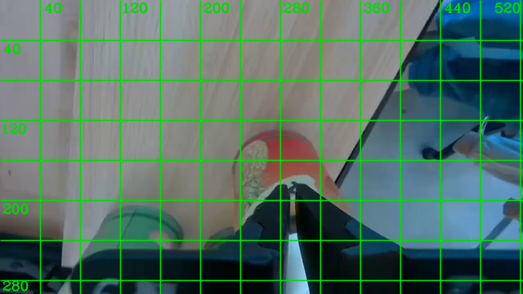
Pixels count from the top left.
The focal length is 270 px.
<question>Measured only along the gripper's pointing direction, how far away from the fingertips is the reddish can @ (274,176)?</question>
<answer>3.2 cm</answer>
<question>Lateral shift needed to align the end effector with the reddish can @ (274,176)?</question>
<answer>0.5 cm to the left</answer>
